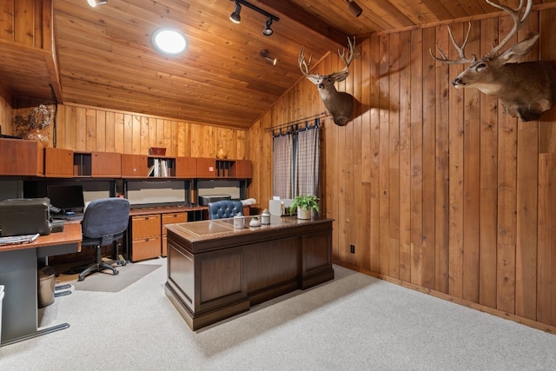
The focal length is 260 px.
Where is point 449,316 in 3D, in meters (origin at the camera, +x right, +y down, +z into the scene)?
(1.65, 1.26, 2.54)

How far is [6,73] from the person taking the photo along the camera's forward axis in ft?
9.39

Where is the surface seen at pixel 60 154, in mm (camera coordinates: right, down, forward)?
(-2944, -423, 3578)

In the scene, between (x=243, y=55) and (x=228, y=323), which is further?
(x=243, y=55)

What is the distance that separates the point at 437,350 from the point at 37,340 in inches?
124

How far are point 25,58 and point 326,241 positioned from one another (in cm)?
366

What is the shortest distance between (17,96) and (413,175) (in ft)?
17.2

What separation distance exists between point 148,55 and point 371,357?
4.13m

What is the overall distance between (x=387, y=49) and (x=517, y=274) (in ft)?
9.38

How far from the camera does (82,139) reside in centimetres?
409

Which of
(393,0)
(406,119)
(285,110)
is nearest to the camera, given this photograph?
(393,0)

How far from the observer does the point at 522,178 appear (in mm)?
2410

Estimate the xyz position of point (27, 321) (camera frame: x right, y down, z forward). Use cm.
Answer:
(-202, 110, 213)

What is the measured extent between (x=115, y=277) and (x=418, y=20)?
483cm

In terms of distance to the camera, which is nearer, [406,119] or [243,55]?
[406,119]

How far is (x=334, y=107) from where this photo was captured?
362cm

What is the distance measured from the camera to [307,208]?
3.27 m

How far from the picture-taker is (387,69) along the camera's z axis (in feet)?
11.2

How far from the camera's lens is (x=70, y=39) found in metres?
3.06

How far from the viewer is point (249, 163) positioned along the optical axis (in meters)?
5.69

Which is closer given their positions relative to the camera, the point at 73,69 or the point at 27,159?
the point at 27,159

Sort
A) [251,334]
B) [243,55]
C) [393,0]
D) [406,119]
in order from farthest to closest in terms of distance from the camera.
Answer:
[243,55]
[406,119]
[393,0]
[251,334]

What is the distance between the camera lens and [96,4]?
236cm
